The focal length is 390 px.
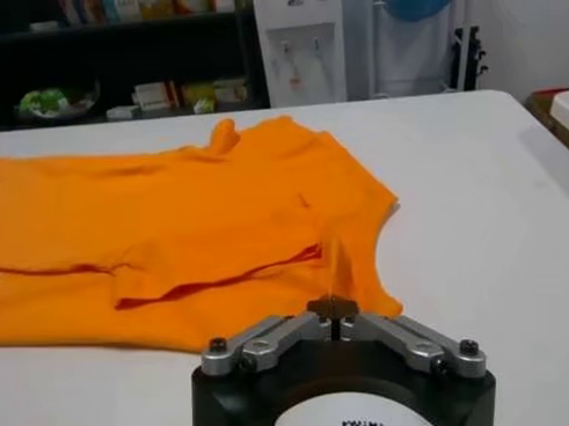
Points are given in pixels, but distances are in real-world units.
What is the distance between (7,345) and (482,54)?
5.585 feet

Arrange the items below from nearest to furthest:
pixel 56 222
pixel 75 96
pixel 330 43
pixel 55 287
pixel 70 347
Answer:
pixel 70 347 → pixel 55 287 → pixel 56 222 → pixel 330 43 → pixel 75 96

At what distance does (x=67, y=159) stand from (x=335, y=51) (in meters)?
1.068

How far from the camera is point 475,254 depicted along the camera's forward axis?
0.276 metres

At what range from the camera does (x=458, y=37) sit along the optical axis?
1.461 m

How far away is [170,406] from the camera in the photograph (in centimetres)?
21.9

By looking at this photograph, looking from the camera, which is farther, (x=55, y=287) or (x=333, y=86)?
(x=333, y=86)

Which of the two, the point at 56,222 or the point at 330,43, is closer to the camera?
the point at 56,222

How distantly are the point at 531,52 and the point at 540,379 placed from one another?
1.817 m

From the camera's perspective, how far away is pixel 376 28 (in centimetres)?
155.3

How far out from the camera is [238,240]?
33.1 cm

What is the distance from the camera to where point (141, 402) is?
224 mm

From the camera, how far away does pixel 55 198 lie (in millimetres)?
454

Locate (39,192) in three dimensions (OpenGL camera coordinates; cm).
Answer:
(-28.6, 2.4, -47.1)

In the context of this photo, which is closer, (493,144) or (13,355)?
(13,355)

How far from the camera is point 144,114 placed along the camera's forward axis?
178.2cm

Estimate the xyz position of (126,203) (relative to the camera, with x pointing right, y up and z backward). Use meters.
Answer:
(-0.165, 0.010, -0.417)

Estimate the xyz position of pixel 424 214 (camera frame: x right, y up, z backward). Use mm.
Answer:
(122, -2, -324)

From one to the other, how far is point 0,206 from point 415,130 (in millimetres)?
491

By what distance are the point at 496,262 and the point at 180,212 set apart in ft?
0.931

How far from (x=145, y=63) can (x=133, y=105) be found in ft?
0.739

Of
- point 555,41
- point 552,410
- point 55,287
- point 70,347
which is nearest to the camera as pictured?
point 552,410

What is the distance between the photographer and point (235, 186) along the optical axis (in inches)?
16.14
